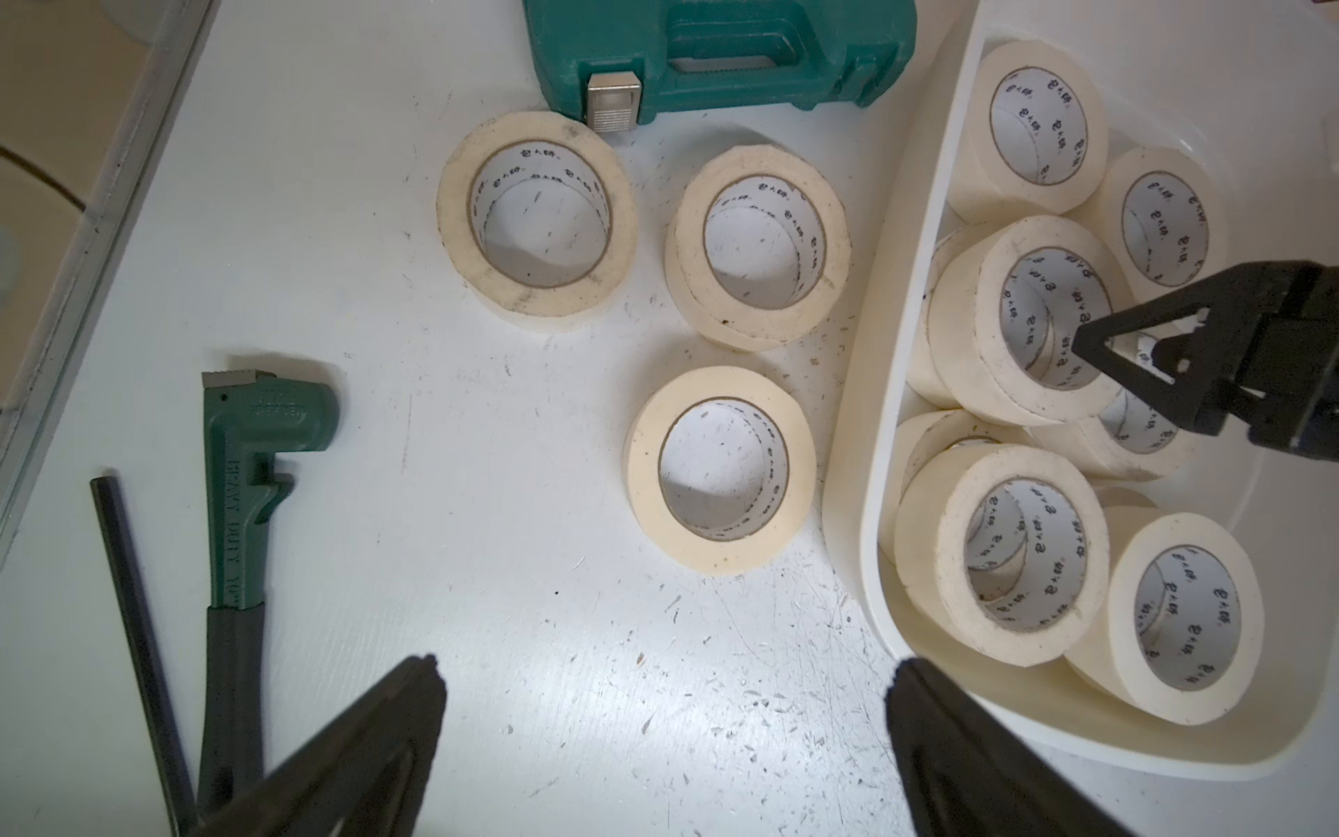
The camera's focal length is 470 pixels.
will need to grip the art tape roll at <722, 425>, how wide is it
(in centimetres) around 11.6 centimetres
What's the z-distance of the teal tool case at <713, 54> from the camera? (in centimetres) around 31.4 centimetres
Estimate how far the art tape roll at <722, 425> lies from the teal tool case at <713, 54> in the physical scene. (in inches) around 9.2 inches
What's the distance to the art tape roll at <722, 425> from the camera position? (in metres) around 0.314 metres
